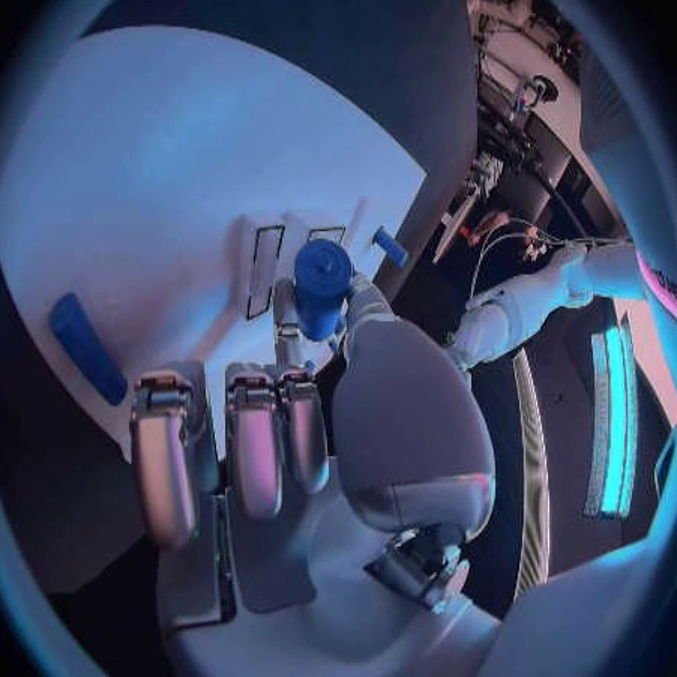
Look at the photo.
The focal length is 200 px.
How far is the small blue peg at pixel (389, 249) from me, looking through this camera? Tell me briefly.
Roughly 22.2 centimetres.
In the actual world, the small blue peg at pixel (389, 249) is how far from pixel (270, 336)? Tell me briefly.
Approximately 15.2 centimetres.
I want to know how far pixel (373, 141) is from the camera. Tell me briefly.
About 13.1 centimetres from the camera.
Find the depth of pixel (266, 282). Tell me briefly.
Roughly 12.2 centimetres from the viewpoint.
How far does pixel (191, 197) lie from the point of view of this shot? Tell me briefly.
Its depth is about 6.5 centimetres.
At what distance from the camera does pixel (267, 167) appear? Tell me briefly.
Pixel (267, 167) sits about 8.6 centimetres away.
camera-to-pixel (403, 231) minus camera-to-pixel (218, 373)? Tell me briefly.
By about 18.0 centimetres.
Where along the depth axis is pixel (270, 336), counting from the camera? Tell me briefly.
About 19.3 centimetres from the camera.
